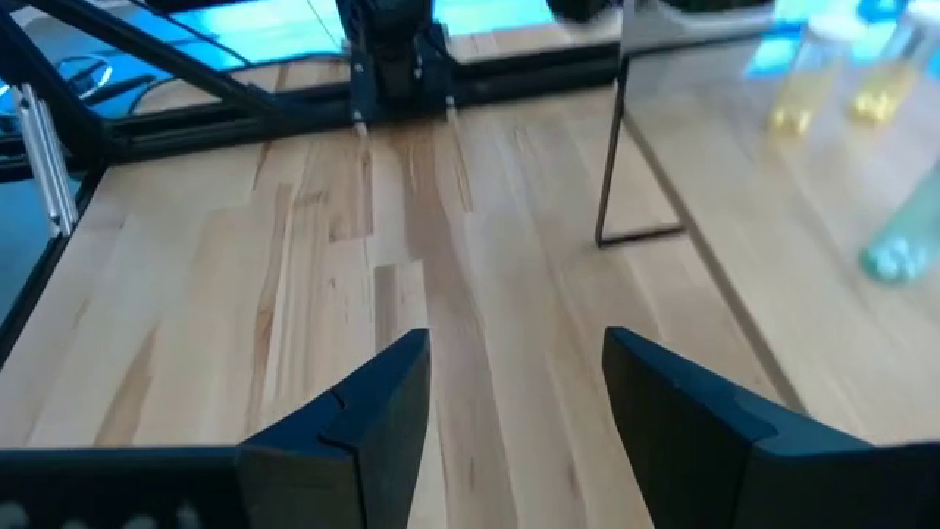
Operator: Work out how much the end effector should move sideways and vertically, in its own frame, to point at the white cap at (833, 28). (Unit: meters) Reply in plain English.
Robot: To center the white cap at (833, 28) on the tool axis, the gripper moves 0.176 m to the right and 0.085 m up.
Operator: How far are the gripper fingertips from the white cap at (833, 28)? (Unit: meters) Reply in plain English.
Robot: The white cap at (833, 28) sits 0.267 m from the gripper's fingertips.
